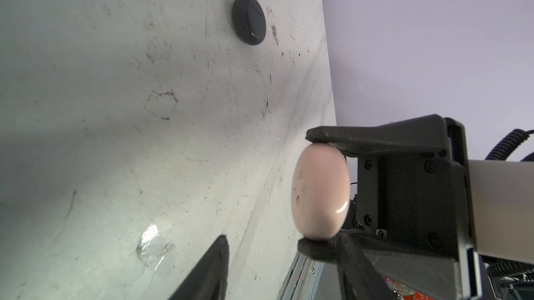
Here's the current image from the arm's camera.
gripper tip distance to the black case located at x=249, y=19 (cm) = 20.8
